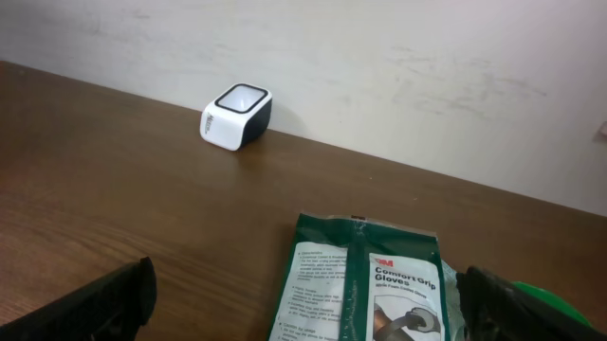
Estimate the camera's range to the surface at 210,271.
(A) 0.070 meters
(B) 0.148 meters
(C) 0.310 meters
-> (C)
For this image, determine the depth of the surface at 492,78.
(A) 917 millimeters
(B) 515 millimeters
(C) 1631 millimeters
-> (B)
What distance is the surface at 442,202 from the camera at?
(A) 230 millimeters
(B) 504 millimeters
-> (B)
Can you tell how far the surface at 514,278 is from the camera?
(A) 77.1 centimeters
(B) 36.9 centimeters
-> (B)
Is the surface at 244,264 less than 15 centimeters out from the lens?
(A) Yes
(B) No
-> (B)
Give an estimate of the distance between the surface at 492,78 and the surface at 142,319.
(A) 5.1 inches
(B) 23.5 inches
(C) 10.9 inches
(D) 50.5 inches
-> (B)
